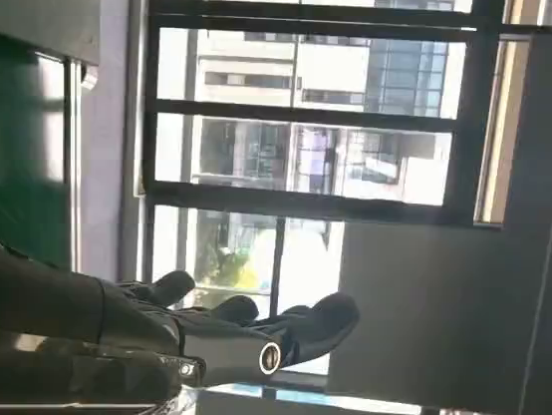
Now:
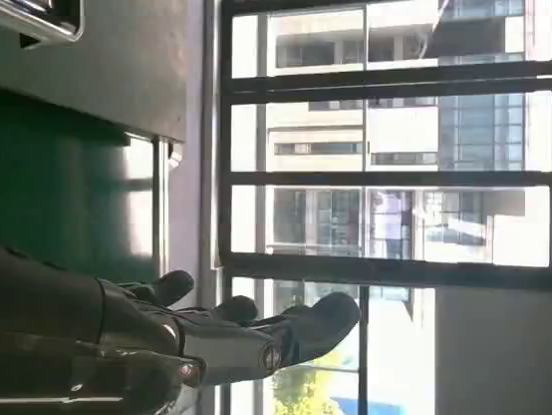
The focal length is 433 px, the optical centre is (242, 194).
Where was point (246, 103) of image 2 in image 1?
[176, 26]
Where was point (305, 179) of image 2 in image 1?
[234, 111]
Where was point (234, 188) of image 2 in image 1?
[160, 115]
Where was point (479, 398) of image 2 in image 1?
[373, 316]
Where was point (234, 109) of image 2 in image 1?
[163, 32]
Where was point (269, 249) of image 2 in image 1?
[195, 179]
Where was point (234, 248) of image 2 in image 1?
[158, 177]
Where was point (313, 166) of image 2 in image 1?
[243, 98]
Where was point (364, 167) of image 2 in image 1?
[292, 102]
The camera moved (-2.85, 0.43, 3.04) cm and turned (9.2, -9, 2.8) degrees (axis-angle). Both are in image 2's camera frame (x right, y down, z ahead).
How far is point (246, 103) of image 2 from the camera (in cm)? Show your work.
Same point in image 1: (176, 26)
Lens distortion: small
Without the rotation = (176, 26) rotated by (-9.2, 9, -2.8) degrees = (240, 105)
Shift in x = 240 - 246 = -6 px, too small to triangulate
Depth by eye ≈ 256.1 cm
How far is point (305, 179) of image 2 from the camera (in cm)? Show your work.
Same point in image 1: (234, 111)
Lens distortion: small
Without the rotation = (234, 111) rotated by (-9.2, 9, -2.8) degrees = (300, 180)
Shift in x = 300 - 305 = -5 px, too small to triangulate
Depth by eye ≈ 240.6 cm
